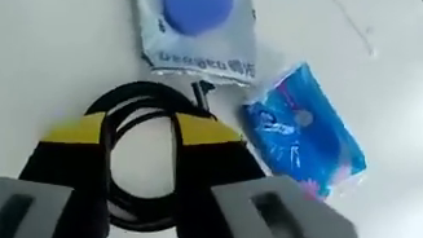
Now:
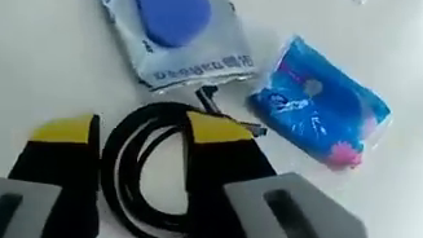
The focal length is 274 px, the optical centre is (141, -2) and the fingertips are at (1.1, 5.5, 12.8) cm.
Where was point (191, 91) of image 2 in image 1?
[188, 81]
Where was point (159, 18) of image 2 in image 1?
[180, 2]
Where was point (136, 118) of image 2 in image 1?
[127, 90]
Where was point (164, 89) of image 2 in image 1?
[164, 71]
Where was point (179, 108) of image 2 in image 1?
[171, 93]
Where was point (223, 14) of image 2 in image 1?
[242, 19]
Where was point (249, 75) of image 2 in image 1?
[247, 84]
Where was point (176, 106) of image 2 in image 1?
[169, 91]
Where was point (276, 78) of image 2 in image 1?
[272, 96]
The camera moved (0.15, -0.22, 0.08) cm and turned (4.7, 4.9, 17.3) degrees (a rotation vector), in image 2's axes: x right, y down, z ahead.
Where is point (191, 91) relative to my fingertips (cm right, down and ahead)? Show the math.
Match in image 1: (188, 81)
Lens distortion: small
Corrected for the turn = (188, 81) rotated by (-4.7, -4.9, -17.3) degrees = (192, 90)
Disparity in x = 192 - 191 = 1 px, too small to triangulate
Depth by eye: about 21.5 cm
Right of the camera: about 4.1 cm
Down from the camera: about 7.7 cm
From the fingertips = (right, down, depth) - fingertips = (4.1, 7.7, 21.5) - (1.1, 5.5, 12.8) = (3.0, 2.2, 8.7) cm
If I closed now, would that point be between the fingertips? no
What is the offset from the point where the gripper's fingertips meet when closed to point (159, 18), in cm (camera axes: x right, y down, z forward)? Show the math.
Match in image 1: (180, 2)
Lens distortion: small
Corrected for the turn = (180, 2) rotated by (-4.7, -4.9, -17.3) degrees = (160, 16)
Disparity in y = 16 - 18 = -2 px, too small to triangulate
Depth by eye: about 25.5 cm
Right of the camera = (x - centre x) * depth / focal length = (159 - 141) * 25.5 / 274 = 1.7 cm
Down from the camera = (y - centre y) * depth / focal length = (18 - (-2)) * 25.5 / 274 = 1.9 cm
From the fingertips = (right, down, depth) - fingertips = (1.7, 1.9, 25.5) - (1.1, 5.5, 12.8) = (0.6, -3.6, 12.7) cm
If I closed now, would that point be between the fingertips? no
